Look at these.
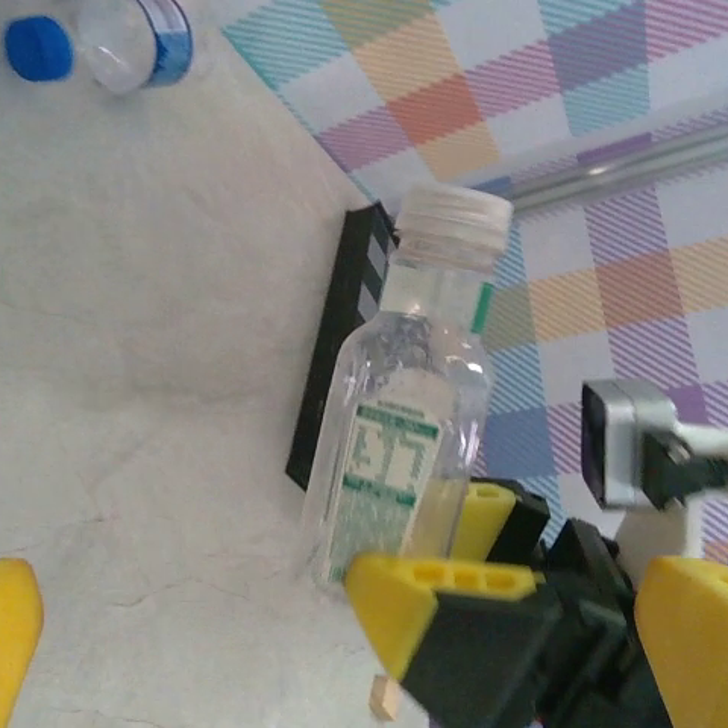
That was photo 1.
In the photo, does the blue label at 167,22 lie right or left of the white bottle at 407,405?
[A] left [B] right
A
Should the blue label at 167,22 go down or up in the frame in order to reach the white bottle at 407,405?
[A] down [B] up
A
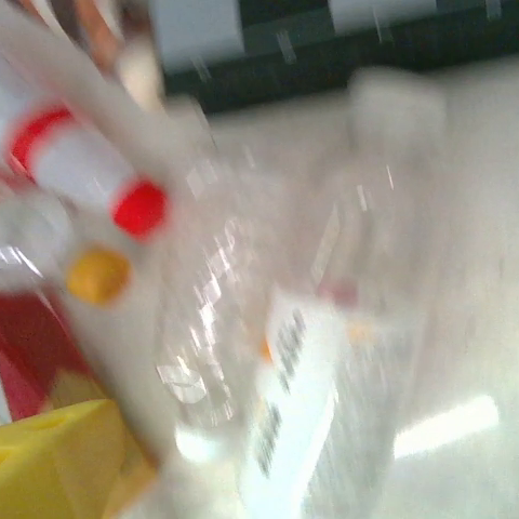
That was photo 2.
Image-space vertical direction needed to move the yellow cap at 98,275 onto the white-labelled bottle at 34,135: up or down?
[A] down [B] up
B
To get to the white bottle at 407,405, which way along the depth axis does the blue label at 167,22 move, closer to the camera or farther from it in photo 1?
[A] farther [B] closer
B
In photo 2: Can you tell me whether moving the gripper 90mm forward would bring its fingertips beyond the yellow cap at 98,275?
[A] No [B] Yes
A
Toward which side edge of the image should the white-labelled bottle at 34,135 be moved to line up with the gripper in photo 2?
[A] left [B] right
B
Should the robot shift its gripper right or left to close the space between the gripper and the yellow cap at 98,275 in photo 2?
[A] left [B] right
A
